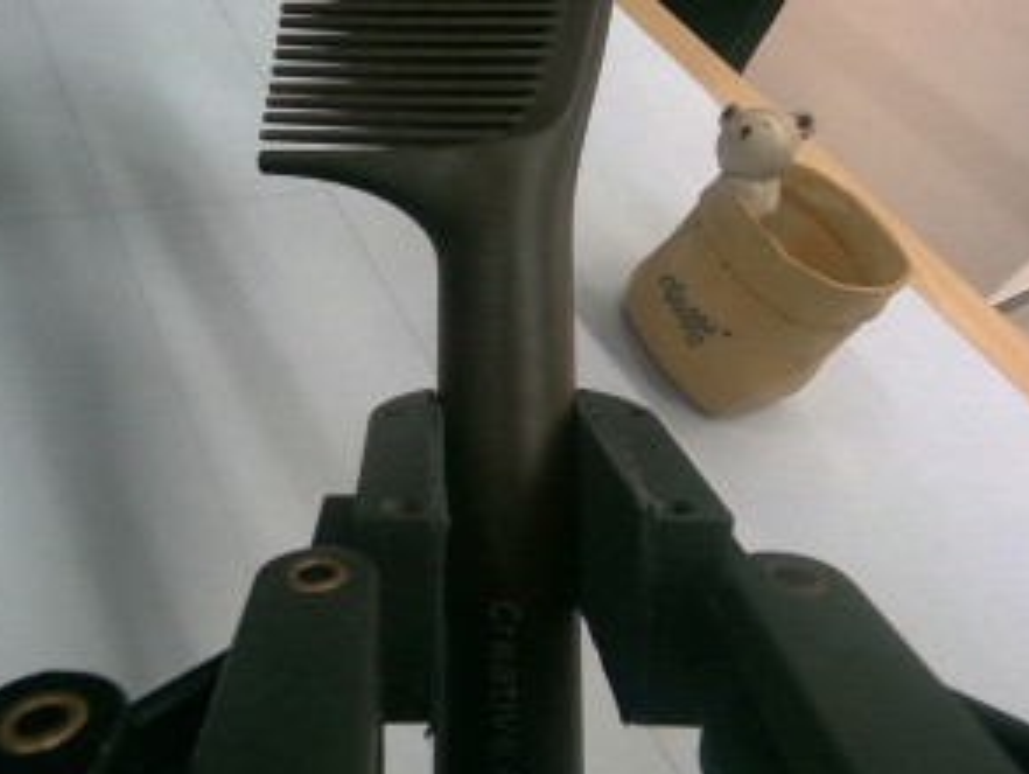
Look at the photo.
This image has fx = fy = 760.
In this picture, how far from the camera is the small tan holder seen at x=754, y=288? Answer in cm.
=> 27
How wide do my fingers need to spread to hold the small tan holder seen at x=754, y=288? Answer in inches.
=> 4
